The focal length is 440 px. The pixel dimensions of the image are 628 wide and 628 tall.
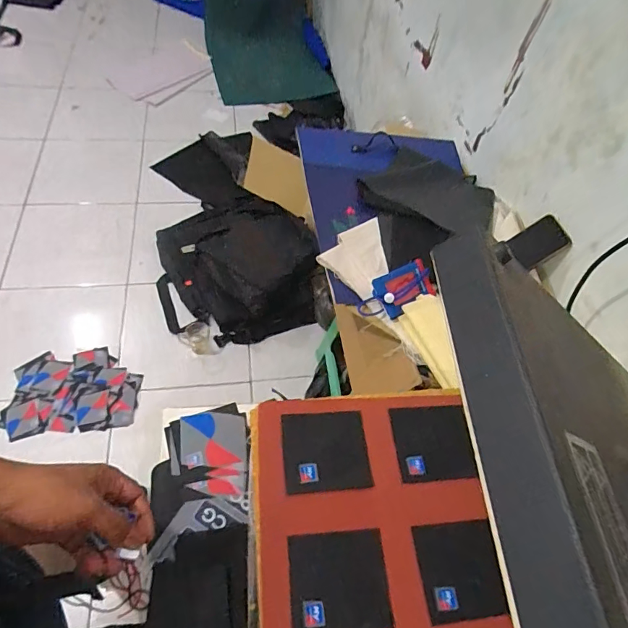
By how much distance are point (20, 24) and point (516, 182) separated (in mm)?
2277

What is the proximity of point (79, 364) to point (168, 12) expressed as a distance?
2087 millimetres

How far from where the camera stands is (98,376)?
1.29m

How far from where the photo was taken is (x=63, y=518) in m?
0.35

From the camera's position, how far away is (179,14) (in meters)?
2.37

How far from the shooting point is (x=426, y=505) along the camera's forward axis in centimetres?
49.8

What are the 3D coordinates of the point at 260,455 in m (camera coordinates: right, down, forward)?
(-0.062, 0.164, 0.512)

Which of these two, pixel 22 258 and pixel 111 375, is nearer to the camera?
pixel 111 375

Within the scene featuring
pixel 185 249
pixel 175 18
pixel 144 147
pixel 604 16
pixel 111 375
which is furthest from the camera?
pixel 175 18

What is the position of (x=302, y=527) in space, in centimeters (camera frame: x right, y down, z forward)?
(-1.2, 22.7, 47.2)

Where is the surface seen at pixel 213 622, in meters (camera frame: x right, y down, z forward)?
(-0.120, 0.369, 0.529)

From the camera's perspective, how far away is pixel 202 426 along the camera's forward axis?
25.53 inches

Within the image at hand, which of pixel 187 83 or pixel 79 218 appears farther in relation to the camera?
pixel 187 83

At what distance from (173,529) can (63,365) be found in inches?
35.52

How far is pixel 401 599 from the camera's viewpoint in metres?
0.45

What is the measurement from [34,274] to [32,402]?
67.3 cm

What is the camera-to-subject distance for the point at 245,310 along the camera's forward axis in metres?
1.46

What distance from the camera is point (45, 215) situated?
1.61 meters

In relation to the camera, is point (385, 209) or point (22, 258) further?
point (22, 258)

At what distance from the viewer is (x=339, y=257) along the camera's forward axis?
0.83 meters

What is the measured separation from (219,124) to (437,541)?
1.97 metres

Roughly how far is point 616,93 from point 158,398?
1252mm

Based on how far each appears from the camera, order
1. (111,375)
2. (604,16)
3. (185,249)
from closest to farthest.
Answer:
(604,16) → (111,375) → (185,249)
